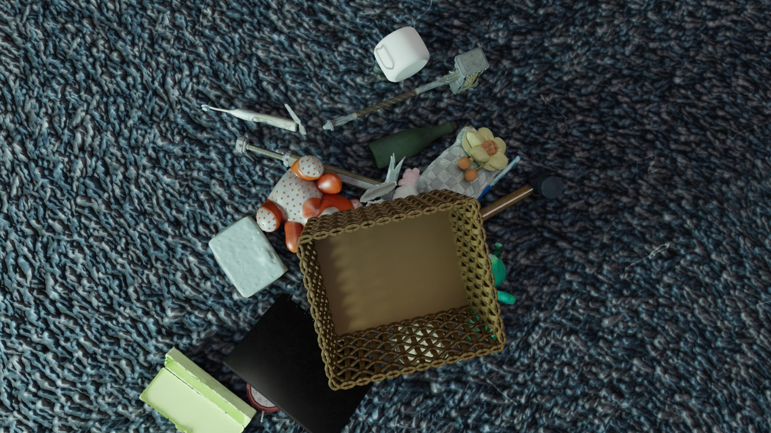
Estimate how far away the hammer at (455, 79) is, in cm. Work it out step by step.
Opposite edges: (323, 129), (482, 50)
Physical size across the line of sight ≈ 33.6 cm
Size in the image = √((482 − 323)² + (129 − 50)²) = 178 px
Focal length ≈ 550 px
Depth = focal length × physical size ÷ size in the image = 550 × 33.6 ÷ 178 = 103.8 cm
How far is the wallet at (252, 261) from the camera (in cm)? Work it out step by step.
Opposite edges: (226, 227), (267, 286)
Physical size across the line of sight ≈ 13.1 cm
Size in the image = √((267 − 226)² + (286 − 227)²) = 72 px
Depth = focal length × physical size ÷ size in the image = 550 × 13.1 ÷ 72 = 100.1 cm
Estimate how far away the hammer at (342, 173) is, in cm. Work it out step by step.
Opposite edges: (235, 149), (399, 169)
Physical size across the line of sight ≈ 31.2 cm
Size in the image = √((399 − 235)² + (169 − 149)²) = 165 px
Depth = focal length × physical size ÷ size in the image = 550 × 31.2 ÷ 165 = 104.0 cm
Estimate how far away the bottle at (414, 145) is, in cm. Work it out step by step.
Opposite edges: (372, 157), (455, 123)
Physical size across the line of sight ≈ 17.2 cm
Size in the image = √((455 − 372)² + (157 − 123)²) = 90 px
Depth = focal length × physical size ÷ size in the image = 550 × 17.2 ÷ 90 = 105.1 cm
